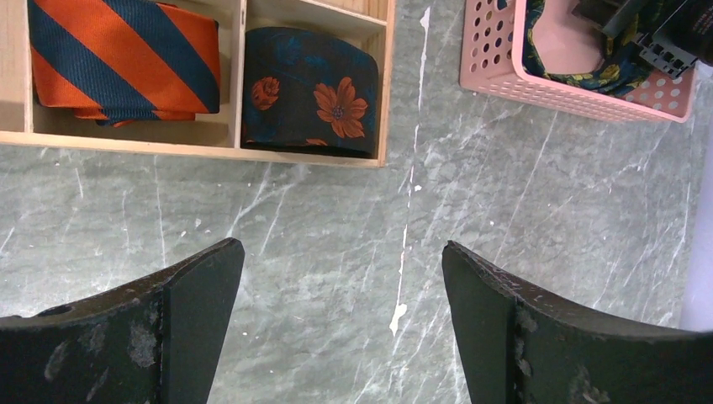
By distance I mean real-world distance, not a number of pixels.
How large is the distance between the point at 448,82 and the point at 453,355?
0.30 m

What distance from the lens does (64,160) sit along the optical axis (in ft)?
0.79

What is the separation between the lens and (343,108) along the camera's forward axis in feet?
0.79

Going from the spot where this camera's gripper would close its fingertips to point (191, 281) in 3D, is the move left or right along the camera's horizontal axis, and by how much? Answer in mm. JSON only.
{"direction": "left", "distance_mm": 41}

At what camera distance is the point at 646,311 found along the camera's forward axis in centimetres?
58.1

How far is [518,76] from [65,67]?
1.023 ft

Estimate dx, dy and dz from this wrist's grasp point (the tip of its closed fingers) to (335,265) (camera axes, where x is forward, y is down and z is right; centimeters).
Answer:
(18.5, 3.9, -1.2)

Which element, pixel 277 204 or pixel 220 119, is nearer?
pixel 220 119

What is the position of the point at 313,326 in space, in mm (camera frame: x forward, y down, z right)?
(331, 111, -39)

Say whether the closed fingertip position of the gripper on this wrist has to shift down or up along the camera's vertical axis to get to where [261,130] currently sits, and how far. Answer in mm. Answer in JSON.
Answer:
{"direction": "up", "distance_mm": 65}

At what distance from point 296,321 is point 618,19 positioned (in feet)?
1.39

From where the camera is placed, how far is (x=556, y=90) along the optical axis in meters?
0.34

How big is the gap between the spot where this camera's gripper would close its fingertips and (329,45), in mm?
143

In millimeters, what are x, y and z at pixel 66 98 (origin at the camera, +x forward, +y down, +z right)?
(186, -55, -150)

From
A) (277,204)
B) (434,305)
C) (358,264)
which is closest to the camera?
(277,204)

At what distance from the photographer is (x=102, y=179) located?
251mm

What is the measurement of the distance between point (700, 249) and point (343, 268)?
69.5 centimetres

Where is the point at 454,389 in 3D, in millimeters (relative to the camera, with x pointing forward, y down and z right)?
(415, 212, 114)

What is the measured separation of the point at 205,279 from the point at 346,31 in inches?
9.49

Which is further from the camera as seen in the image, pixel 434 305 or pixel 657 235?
pixel 657 235

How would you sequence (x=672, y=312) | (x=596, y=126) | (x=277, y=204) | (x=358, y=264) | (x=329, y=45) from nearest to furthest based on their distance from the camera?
(x=329, y=45) → (x=277, y=204) → (x=358, y=264) → (x=596, y=126) → (x=672, y=312)

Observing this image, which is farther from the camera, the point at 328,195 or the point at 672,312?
the point at 672,312

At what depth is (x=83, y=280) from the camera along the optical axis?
9.91 inches

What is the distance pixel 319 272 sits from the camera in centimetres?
32.8

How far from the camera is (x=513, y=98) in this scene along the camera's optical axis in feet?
1.30

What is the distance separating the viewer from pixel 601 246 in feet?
1.67

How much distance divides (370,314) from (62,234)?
25.7 cm
